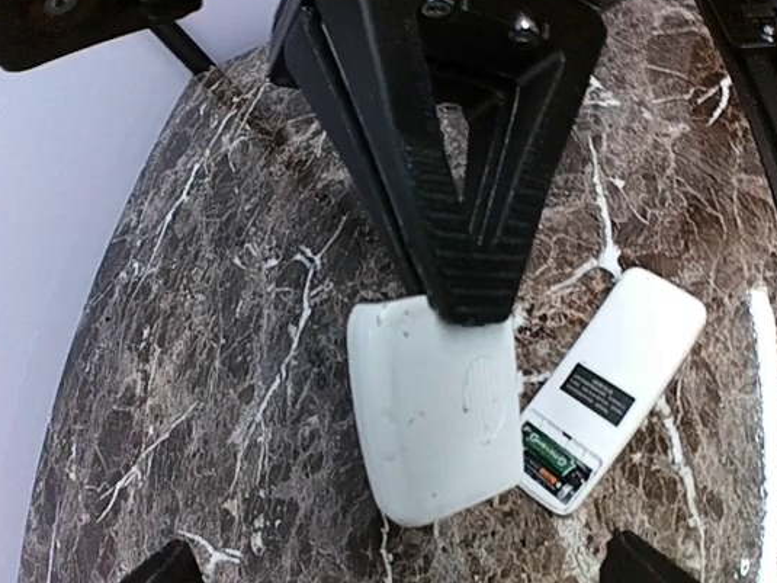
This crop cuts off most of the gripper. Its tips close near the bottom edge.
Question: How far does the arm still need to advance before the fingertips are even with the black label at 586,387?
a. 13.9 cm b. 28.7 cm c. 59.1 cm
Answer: a.

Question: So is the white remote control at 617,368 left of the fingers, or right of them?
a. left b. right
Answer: b.

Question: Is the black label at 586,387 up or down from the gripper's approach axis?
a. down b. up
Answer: a.

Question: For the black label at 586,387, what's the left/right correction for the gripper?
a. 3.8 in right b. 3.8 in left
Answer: a.

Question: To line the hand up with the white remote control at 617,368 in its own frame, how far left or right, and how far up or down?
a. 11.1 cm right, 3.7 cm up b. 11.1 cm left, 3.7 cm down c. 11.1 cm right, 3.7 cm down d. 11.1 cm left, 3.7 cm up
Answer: c.

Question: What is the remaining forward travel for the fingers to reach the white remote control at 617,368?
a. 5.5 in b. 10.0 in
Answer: a.

